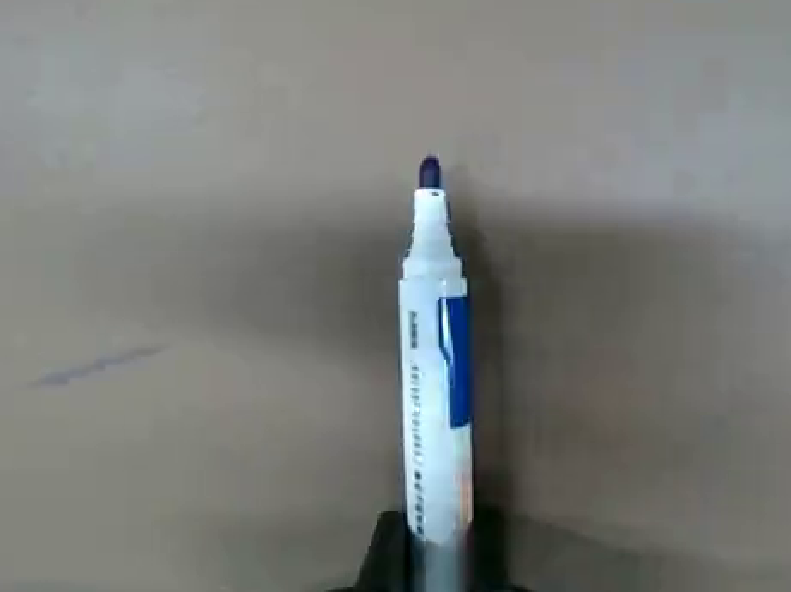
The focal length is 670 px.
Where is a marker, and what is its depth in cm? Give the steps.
Pixel: (436, 404)
Opposite edges: (403, 437), (471, 435)
Span in pixels = √((471 − 403)² + (437 − 435)²) = 68 px
Real span ≈ 1.4 cm
Distance = focal length × real span ÷ span in pixels = 670 × 1.4 ÷ 68 = 13.8 cm
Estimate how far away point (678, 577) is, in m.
0.147
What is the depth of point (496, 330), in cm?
15.0
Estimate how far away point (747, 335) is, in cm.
13.9
